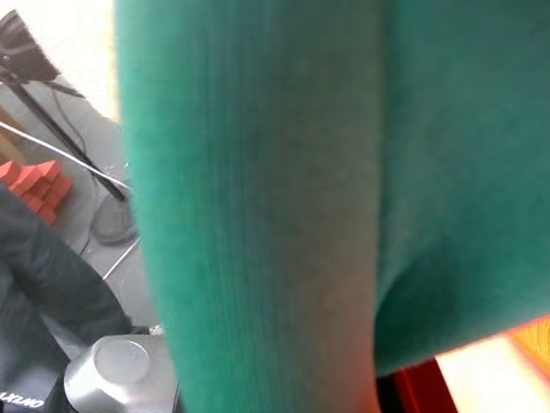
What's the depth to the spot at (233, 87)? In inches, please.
1.9 in or so.
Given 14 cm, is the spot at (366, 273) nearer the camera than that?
Yes.
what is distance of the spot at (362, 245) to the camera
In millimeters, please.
Depth: 59 mm.
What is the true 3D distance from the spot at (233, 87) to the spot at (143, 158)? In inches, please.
Estimated: 0.6 in.
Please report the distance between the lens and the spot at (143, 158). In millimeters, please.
Looks like 52 mm.
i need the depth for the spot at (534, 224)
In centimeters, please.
The spot at (534, 224) sits about 6.4 cm away.
